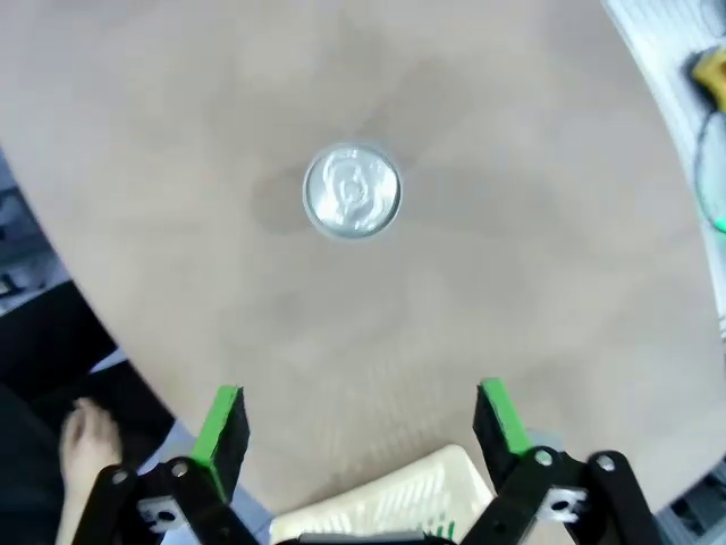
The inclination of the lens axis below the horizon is 75 degrees.
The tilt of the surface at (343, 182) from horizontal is 4 degrees.
